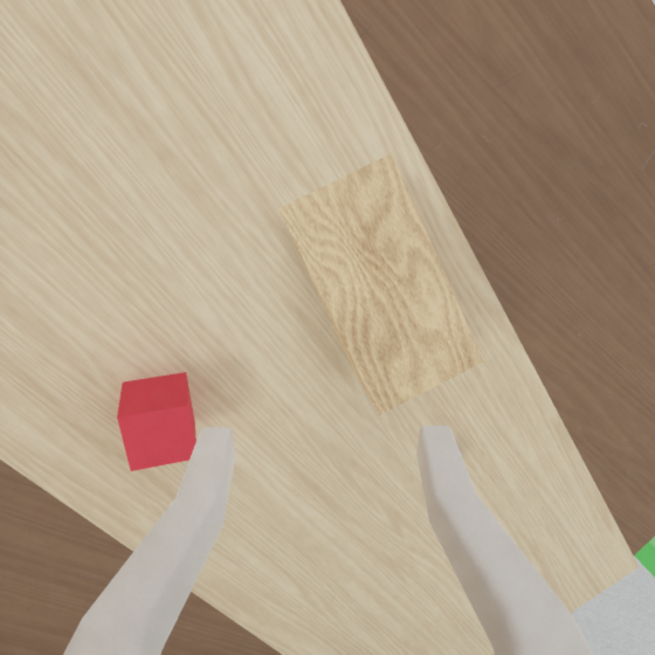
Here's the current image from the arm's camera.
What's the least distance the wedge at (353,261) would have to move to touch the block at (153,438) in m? About 0.068 m.
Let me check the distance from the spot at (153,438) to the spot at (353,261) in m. About 0.109 m.
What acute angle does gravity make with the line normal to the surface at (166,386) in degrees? About 90 deg.
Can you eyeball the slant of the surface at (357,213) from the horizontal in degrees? About 19 deg.
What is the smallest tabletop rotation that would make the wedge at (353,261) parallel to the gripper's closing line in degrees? About 68 deg.
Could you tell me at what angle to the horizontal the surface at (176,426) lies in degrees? About 0 deg.
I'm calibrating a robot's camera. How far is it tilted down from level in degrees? About 61 deg.
